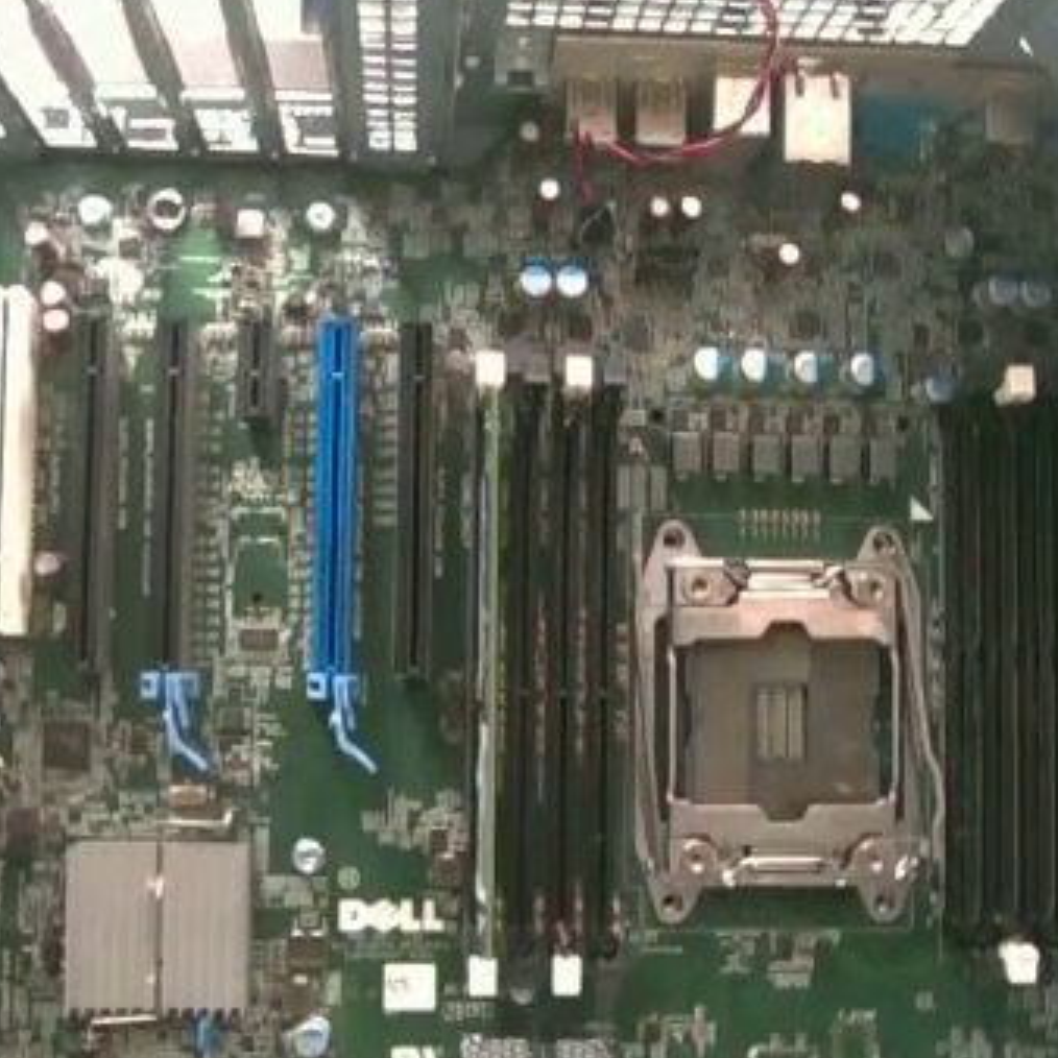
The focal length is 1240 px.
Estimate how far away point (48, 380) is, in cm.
31.6
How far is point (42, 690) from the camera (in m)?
0.312
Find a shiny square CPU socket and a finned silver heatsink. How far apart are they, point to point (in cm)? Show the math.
Shiny square CPU socket: at (780, 718), depth ≈ 32.0 cm
Finned silver heatsink: at (158, 931), depth ≈ 30.3 cm
Difference across the image ≈ 16.6 cm
Depth difference = 32.0 − 30.3 = 1.7 cm
Straight-line distance = √(difference across the image² + depth difference²) = √(16.6² + 1.7²) = 16.7 cm
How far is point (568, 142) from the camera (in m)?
0.316
